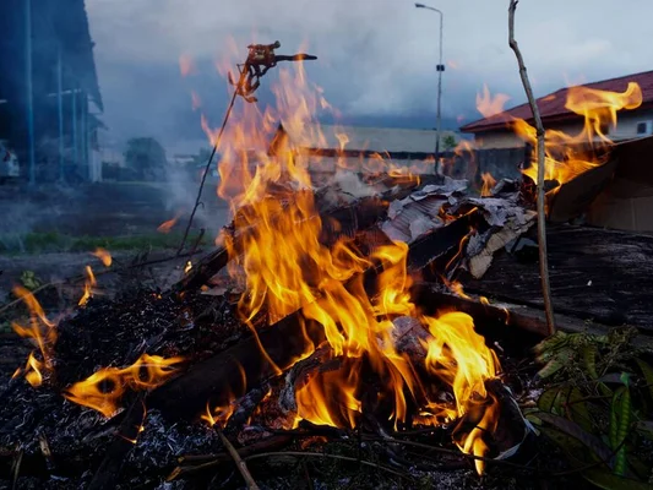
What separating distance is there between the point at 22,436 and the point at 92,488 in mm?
727

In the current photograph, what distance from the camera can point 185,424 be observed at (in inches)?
115

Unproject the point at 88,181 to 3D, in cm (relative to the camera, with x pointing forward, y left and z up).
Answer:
(2842, 1335, 354)

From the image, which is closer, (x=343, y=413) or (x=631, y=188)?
(x=343, y=413)

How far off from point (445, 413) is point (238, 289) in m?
1.95

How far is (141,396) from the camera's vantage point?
2834mm

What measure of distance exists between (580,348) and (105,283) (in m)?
6.60

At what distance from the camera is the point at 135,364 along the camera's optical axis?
125 inches

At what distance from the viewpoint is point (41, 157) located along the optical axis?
23.5 m

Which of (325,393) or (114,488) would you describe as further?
(325,393)

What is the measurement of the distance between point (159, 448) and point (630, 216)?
13.1ft

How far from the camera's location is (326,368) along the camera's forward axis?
304 centimetres

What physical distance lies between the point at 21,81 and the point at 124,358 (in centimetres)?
2204

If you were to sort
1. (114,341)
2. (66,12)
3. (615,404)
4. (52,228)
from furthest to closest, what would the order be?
(66,12)
(52,228)
(114,341)
(615,404)

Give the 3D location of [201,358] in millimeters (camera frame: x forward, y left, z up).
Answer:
(3246, 798, -723)

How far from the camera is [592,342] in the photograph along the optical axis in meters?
2.78

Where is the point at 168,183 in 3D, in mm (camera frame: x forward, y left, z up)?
(35667, 11098, 4344)

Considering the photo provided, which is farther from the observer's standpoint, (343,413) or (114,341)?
(114,341)

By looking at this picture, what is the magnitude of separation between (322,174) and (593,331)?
300cm

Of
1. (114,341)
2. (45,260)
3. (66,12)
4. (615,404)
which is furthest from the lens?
(66,12)

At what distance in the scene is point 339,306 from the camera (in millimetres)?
3355

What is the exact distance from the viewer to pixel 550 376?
2894 millimetres

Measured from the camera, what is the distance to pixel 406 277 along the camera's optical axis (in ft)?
12.1
